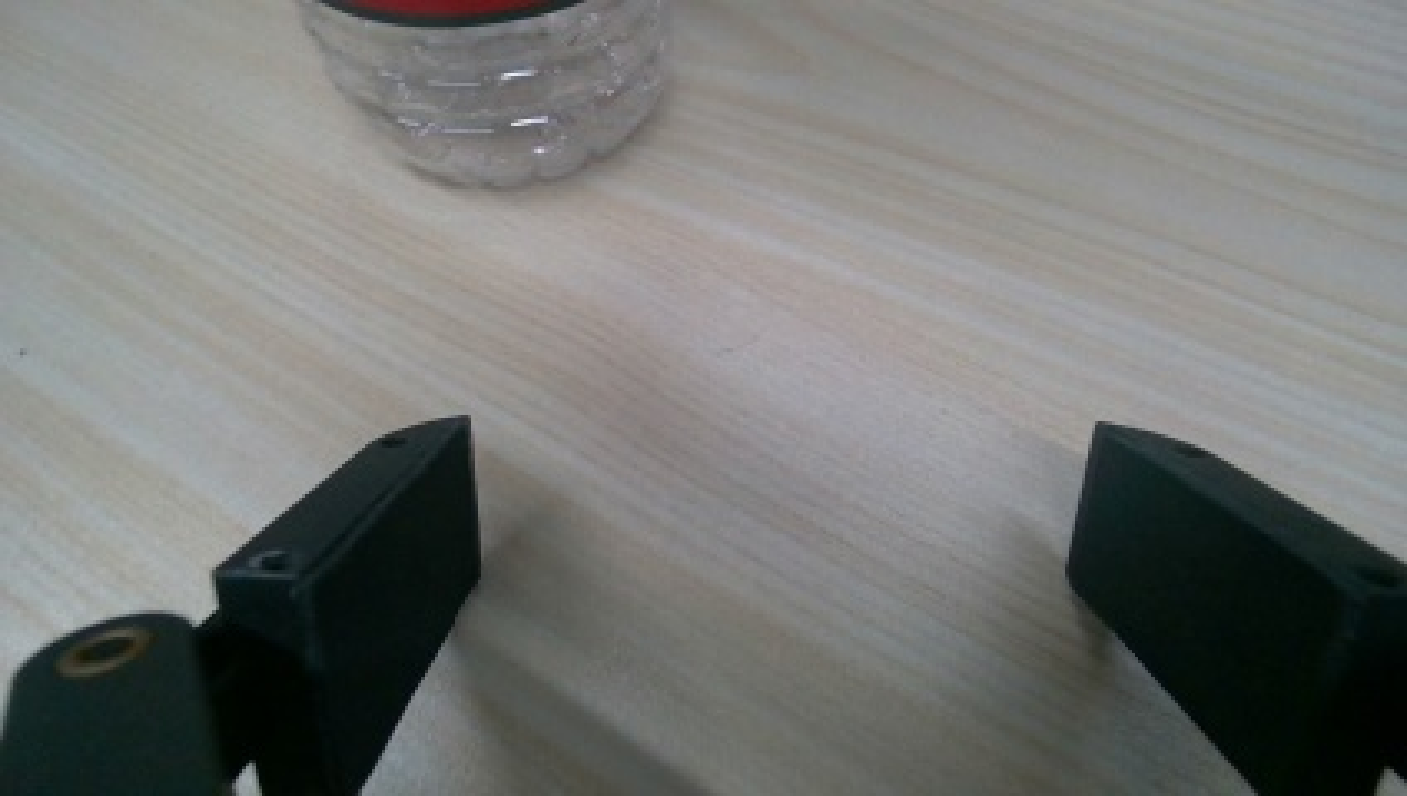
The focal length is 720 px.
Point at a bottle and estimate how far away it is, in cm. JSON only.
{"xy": [489, 84], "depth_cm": 11.2}
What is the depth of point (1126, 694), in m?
0.09
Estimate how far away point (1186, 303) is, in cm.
12.4
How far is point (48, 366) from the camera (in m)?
0.12
